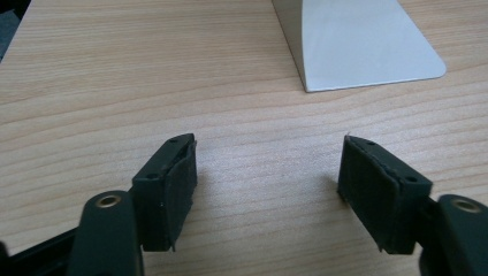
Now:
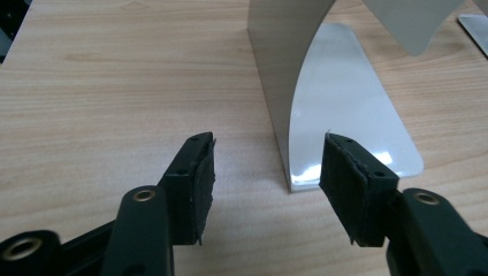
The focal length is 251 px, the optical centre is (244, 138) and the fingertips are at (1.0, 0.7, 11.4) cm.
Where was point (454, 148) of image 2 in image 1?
[479, 54]
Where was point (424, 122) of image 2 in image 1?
[445, 33]
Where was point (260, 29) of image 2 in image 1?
out of view
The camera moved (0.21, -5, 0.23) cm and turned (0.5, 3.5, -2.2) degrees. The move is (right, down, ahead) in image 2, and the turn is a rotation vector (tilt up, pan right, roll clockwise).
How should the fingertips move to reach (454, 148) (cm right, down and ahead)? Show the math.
Match in image 1: (479, 54)
Lens distortion: small
Corrected for the turn = (479, 54) rotated by (-0.5, -3.5, 2.2) degrees = (454, 69)
Disparity in y = 69 - 148 = -79 px
Pixels from centre = 69 - 138 = -69 px
Depth = (focal length * move down - pixels from centre * move ahead) / disparity = (251 * (-5) - (-69) * 0.23) / (-79) = (-1255 - (-15.87)) / (-79) = -1239.13 / (-79) = 15.7 cm
Right of the camera: about 13.3 cm
Down from the camera: about 0.7 cm
Offset = (right, down, depth) - fingertips = (13.3, 0.7, 15.7) - (1.0, 0.7, 11.4) = (12.3, 0.0, 4.3) cm
Between the fingers? no
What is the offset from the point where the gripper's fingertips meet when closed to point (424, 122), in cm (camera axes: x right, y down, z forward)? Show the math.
Match in image 1: (445, 33)
Lens distortion: small
Corrected for the turn = (445, 33) rotated by (-0.5, -3.5, 2.2) degrees = (424, 47)
Disparity in y = 47 - 122 = -75 px
Pixels from centre = 47 - 138 = -91 px
Depth = (focal length * move down - pixels from centre * move ahead) / disparity = (251 * (-5) - (-91) * 0.23) / (-75) = (-1255 - (-20.93)) / (-75) = -1234.07 / (-75) = 16.5 cm
Right of the camera: about 12.0 cm
Down from the camera: about -1.1 cm
Offset = (right, down, depth) - fingertips = (12.0, -1.1, 16.5) - (1.0, 0.7, 11.4) = (11.0, -1.8, 5.1) cm
Between the fingers? no
